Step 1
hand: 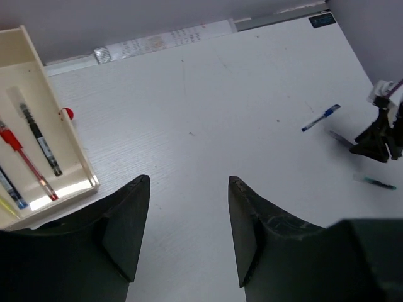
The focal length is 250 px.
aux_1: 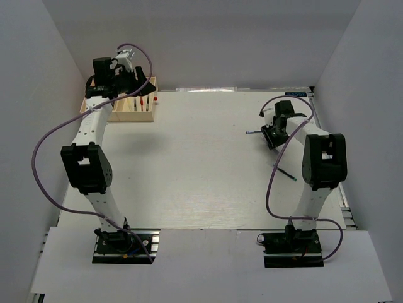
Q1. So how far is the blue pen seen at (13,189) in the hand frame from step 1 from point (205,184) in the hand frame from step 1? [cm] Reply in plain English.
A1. The real-world distance between the blue pen seen at (13,189) in the hand frame from step 1 and point (205,184) in the hand frame from step 1 is approximately 27.9 centimeters.

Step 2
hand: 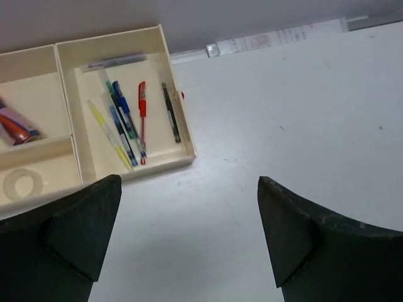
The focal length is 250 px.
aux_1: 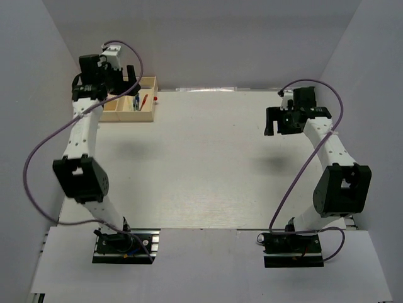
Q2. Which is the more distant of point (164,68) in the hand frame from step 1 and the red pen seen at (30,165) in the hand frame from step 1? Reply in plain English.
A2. Of point (164,68) in the hand frame from step 1 and the red pen seen at (30,165) in the hand frame from step 1, the one farther from the camera is point (164,68) in the hand frame from step 1.

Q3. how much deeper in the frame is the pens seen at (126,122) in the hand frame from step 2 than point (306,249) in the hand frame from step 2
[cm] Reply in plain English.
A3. Compared with point (306,249) in the hand frame from step 2, the pens seen at (126,122) in the hand frame from step 2 is farther from the lens by 34.7 centimeters.

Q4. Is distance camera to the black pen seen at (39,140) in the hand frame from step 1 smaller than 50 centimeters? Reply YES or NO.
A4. YES

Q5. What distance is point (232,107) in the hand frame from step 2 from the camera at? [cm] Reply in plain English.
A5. The photo places point (232,107) in the hand frame from step 2 at a depth of 46.1 centimeters.

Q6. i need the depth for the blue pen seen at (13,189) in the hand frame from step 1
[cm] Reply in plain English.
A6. The camera sees the blue pen seen at (13,189) in the hand frame from step 1 at a depth of 32.0 centimeters.

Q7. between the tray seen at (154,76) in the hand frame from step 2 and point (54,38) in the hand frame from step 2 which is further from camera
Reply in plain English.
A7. In terms of distance to the camera, between the tray seen at (154,76) in the hand frame from step 2 and point (54,38) in the hand frame from step 2 the larger belongs to the tray seen at (154,76) in the hand frame from step 2.

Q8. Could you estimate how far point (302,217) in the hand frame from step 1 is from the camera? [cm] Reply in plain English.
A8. Point (302,217) in the hand frame from step 1 is at a depth of 49.0 centimeters.

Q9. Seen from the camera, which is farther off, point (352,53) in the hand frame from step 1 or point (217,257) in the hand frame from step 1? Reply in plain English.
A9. Of point (352,53) in the hand frame from step 1 and point (217,257) in the hand frame from step 1, the more distant from the viewpoint is point (352,53) in the hand frame from step 1.

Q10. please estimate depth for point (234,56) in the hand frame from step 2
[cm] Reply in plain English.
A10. The distance between the lens and point (234,56) in the hand frame from step 2 is 48.3 centimeters.

